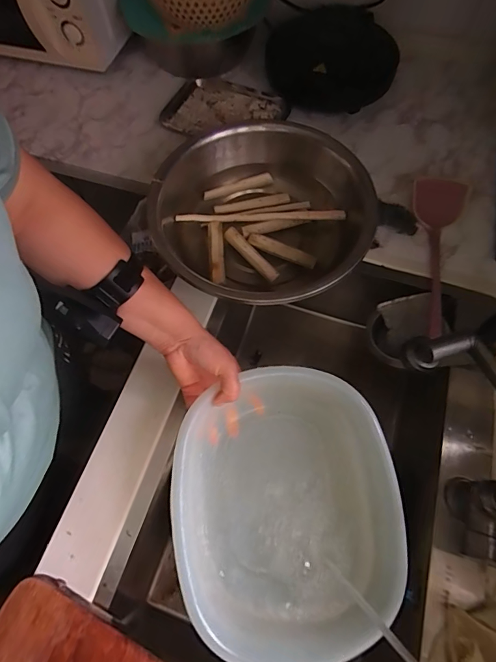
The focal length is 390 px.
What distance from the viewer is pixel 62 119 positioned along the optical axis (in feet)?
2.621

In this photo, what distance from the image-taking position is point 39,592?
0.491 meters

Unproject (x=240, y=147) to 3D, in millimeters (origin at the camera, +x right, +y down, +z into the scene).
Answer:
(-12, -323, 652)

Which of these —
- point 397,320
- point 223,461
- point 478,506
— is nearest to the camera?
point 478,506

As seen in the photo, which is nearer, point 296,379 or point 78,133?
point 296,379

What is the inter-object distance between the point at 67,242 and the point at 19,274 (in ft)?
0.468

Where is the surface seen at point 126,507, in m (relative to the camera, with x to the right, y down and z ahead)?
(-0.162, 0.229, 0.551)

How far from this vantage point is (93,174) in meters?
0.767

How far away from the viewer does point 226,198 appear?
0.679m

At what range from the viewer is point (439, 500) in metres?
0.569

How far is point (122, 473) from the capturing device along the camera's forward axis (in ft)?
1.852

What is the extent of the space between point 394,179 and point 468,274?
22.3 cm

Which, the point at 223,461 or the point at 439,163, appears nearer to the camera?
the point at 223,461

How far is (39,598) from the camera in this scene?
48.9 cm

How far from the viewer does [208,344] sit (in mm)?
486

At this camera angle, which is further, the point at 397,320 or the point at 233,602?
the point at 397,320

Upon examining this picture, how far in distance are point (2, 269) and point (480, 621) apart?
605 millimetres

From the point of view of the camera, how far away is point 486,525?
47.5 centimetres

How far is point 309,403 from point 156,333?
231 mm

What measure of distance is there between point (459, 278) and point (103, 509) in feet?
2.094

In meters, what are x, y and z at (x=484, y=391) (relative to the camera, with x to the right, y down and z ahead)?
(0.564, 0.137, 0.970)

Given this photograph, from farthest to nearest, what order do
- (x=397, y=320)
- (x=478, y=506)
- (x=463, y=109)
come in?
(x=463, y=109), (x=397, y=320), (x=478, y=506)

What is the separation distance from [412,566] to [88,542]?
417mm
